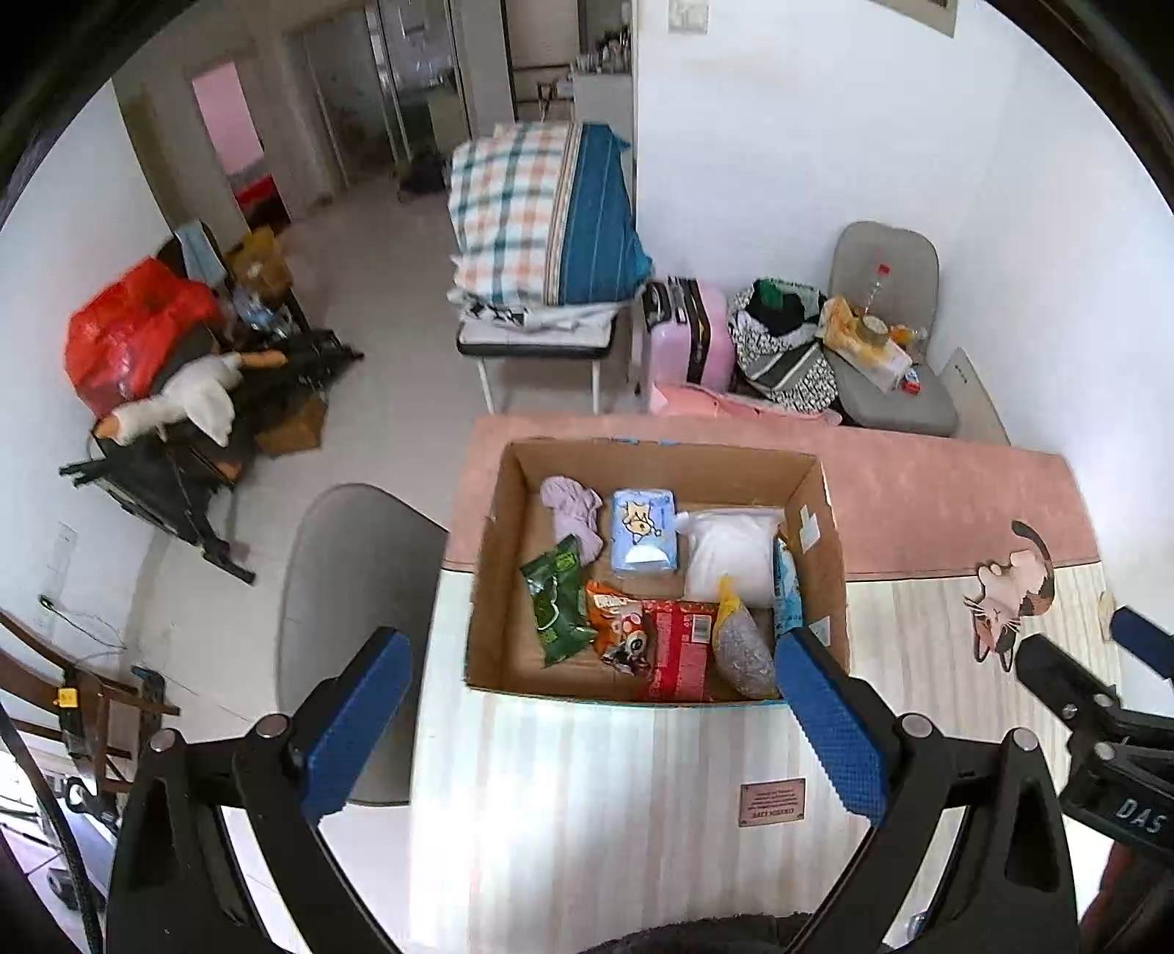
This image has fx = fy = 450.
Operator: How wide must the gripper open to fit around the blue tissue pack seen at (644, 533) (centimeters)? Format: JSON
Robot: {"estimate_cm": 7.4}
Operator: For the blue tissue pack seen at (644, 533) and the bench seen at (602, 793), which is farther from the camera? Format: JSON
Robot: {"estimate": "blue tissue pack"}
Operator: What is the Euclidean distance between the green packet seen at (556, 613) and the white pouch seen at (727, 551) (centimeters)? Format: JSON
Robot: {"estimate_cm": 18.2}
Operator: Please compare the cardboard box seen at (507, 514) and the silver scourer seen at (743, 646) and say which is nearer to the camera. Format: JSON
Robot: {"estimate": "silver scourer"}
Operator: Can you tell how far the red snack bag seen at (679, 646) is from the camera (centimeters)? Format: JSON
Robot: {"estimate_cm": 41.4}
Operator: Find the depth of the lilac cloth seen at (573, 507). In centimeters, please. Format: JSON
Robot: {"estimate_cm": 48.6}
